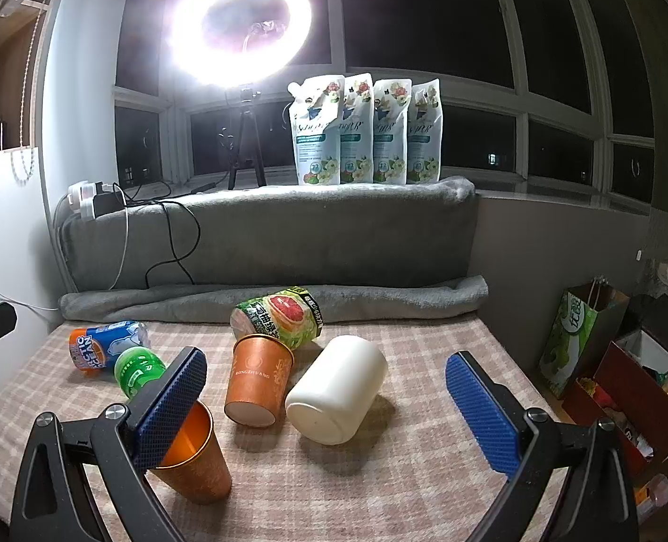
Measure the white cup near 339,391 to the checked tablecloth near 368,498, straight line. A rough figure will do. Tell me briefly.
Estimated: 10 cm.
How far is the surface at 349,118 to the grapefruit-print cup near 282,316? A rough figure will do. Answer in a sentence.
I get 40 cm.
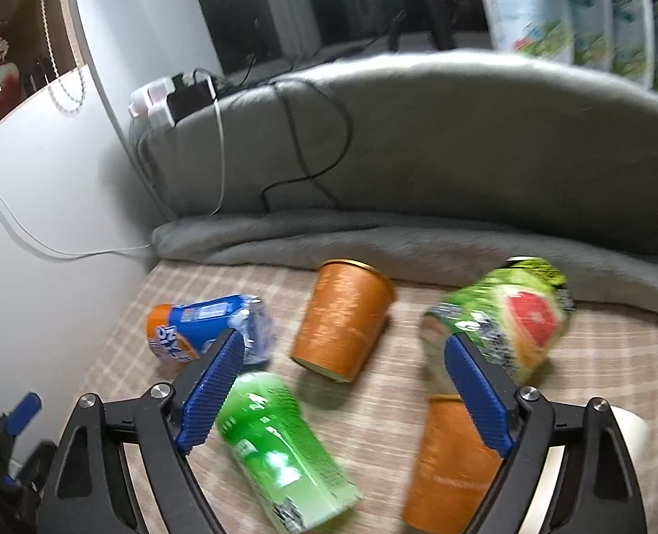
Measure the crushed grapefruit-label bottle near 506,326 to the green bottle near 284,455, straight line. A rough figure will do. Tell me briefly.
Estimated: 15 cm.
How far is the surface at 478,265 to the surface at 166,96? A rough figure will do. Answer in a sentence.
I get 43 cm.
